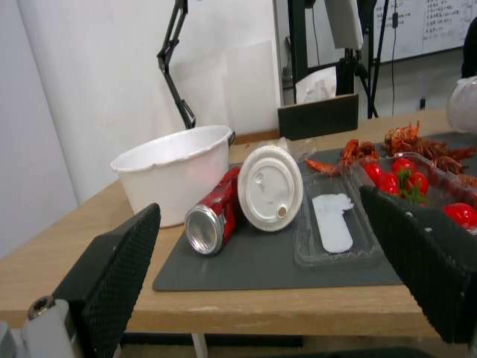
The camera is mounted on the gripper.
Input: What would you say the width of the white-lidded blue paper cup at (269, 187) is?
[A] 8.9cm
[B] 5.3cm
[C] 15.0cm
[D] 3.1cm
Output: [A]
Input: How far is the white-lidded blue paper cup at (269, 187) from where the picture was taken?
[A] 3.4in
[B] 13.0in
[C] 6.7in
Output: [B]
